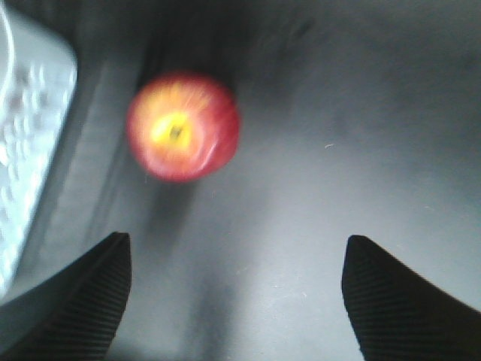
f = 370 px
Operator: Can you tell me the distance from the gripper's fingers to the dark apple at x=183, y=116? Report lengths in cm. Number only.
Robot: 13.8
